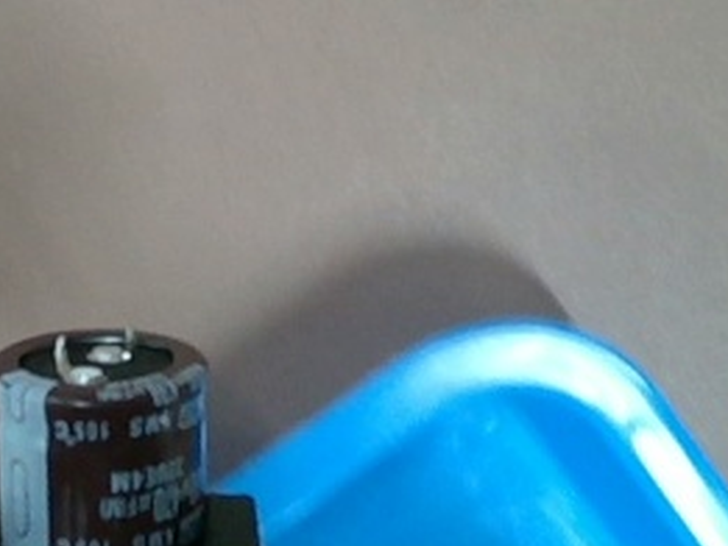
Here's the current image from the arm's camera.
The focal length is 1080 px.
In the actual world, the dark-brown electrolytic capacitor near (101,508) is how far from the surface at (246,90)? In centimeters, please. Roughly is fine. Write numbers in words. -> Twelve centimetres
Which is the closer of the two, the dark-brown electrolytic capacitor near (101,508) or the surface at (327,235)? -> The dark-brown electrolytic capacitor near (101,508)
what is distance between the surface at (394,433) and the surface at (327,235)
In centimeters, please. Roughly is fine. Write numbers in words. -> Five centimetres
The surface at (20,505) — depth? In centimeters, please. Roughly is fine. Write numbers in words. -> Fourteen centimetres
Of the two, the surface at (620,544) and the surface at (246,90), which is closest to the camera? -> The surface at (246,90)
How far away from the viewer does the surface at (394,433) sit? In centimeters, please. Roughly is fine. Write numbers in words. -> Twenty-two centimetres
